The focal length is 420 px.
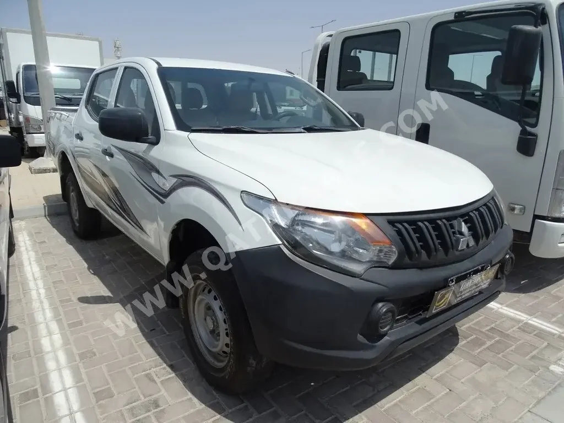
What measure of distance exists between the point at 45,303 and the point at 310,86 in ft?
9.44

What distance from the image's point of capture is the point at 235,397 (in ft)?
7.68

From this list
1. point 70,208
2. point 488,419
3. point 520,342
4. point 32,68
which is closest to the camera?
point 488,419

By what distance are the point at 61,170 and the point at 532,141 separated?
15.9 ft

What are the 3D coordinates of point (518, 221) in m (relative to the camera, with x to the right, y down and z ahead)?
(2.05, 0.09, 3.63)

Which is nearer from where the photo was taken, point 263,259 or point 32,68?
point 263,259

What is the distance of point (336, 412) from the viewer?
7.44ft

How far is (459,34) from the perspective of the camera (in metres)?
4.09

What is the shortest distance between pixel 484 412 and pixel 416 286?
99 centimetres

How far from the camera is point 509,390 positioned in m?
2.46

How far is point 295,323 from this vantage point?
182 cm

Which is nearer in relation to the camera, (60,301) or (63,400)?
(63,400)

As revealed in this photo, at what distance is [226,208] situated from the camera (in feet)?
6.66

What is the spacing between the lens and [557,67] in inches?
132

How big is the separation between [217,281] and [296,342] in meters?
0.50

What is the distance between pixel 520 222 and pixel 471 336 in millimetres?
1219

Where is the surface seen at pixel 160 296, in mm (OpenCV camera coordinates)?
(-1021, 712, 3510)

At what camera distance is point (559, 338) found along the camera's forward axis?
119 inches

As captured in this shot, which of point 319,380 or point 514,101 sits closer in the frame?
point 319,380

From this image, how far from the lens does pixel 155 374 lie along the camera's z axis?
8.31 ft

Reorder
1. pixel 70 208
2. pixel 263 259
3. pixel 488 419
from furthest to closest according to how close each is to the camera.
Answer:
1. pixel 70 208
2. pixel 488 419
3. pixel 263 259

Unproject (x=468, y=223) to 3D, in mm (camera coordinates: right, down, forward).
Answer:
(966, 64, 2174)

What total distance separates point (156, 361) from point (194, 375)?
0.30 meters
